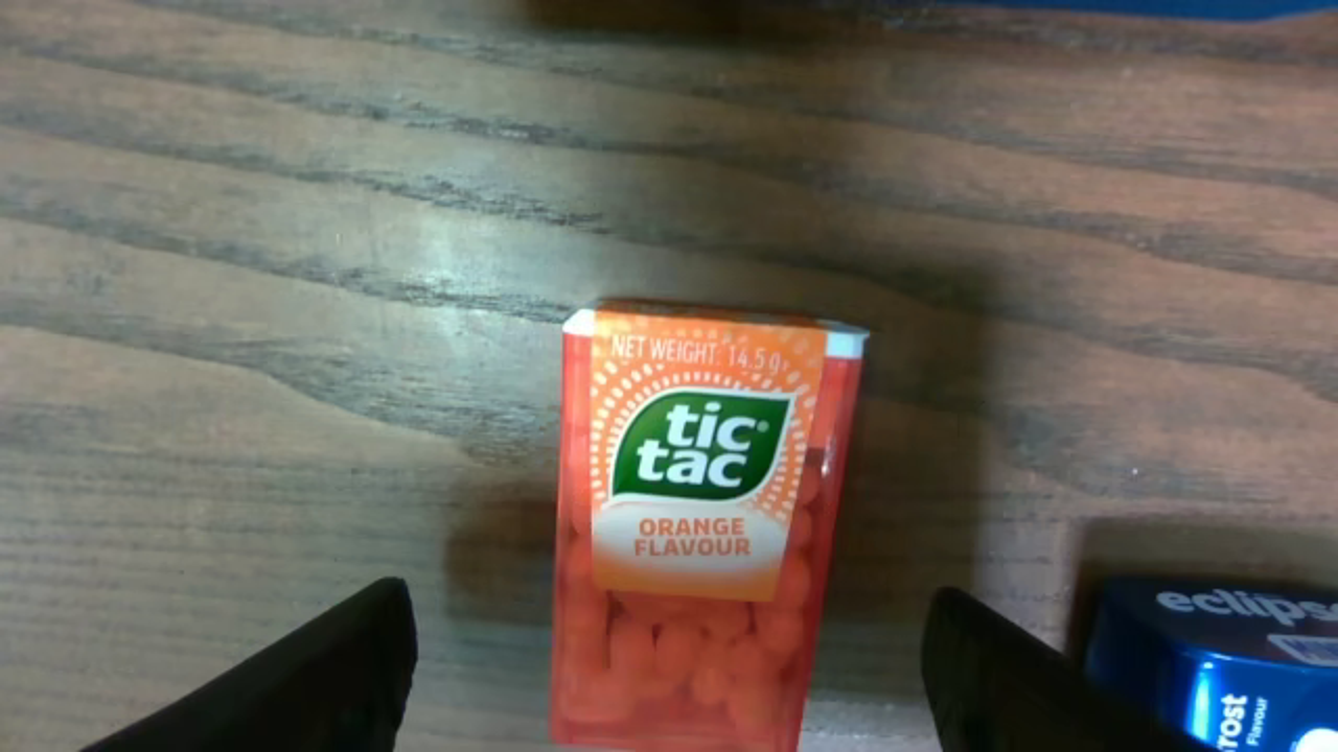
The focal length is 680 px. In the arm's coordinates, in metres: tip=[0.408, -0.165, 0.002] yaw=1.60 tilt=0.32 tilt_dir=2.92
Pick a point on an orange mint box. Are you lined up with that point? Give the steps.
Orange mint box: at (701, 460)
Where the gripper would land: (656, 628)
Gap right in the picture ~ 0.006 m
Gap up in the picture ~ 0.027 m
Picture right, in the arm's axes = (cos(yaw), sin(yaw)) = (cos(1.60), sin(1.60)) = (-0.029, 1.000)
Picture up, in the arm's axes = (-sin(yaw), cos(yaw)) = (-1.000, -0.029)
Move = gap right * picture right + gap up * picture up = 0.006 * (-0.029, 1.000) + 0.027 * (-1.000, -0.029) = (-0.027, 0.005) m
Target = tip + move = (0.408, -0.165) + (-0.027, 0.005) = (0.381, -0.160) m
Distance to move = sqrt((-0.027)**2 + 0.005**2) = 0.027 m
Lined up (within 0.02 m)? 0.027 >= 0.02, so no
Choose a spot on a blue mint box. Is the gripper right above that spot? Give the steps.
Blue mint box: at (1226, 648)
Where the gripper would land: (656, 628)
Gap right in the picture ~ 0.072 m
Gap up in the picture ~ 0.003 m
Picture right, in the arm's axes = (cos(yaw), sin(yaw)) = (cos(1.60), sin(1.60)) = (-0.029, 1.000)
Picture up, in the arm's axes = (-sin(yaw), cos(yaw)) = (-1.000, -0.029)
Move = gap right * picture right + gap up * picture up = 0.072 * (-0.029, 1.000) + 0.003 * (-1.000, -0.029) = (-0.005, 0.072) m
Target = tip + move = (0.408, -0.165) + (-0.005, 0.072) = (0.403, -0.093) m
Distance to move = sqrt((-0.005)**2 + 0.072**2) = 0.072 m
Lined up (within 0.02 m)? 0.072 >= 0.02, so no
